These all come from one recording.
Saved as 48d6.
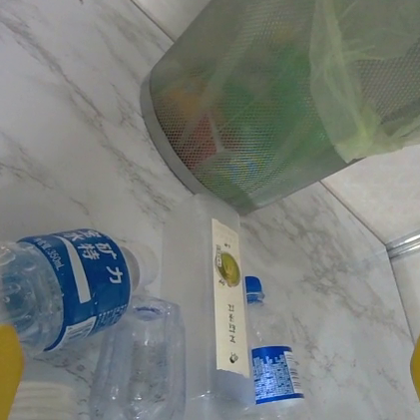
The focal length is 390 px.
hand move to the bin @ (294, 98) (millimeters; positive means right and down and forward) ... (+62, -6, +268)
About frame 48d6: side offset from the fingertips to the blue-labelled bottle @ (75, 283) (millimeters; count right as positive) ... -73
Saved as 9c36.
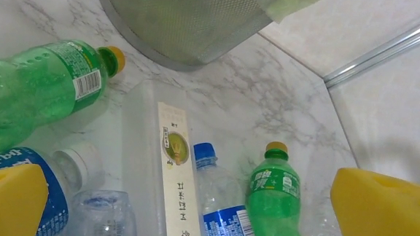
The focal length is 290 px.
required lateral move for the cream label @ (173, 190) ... left
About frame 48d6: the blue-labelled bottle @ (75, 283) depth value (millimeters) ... 200
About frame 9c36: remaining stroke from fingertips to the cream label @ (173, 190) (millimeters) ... 91
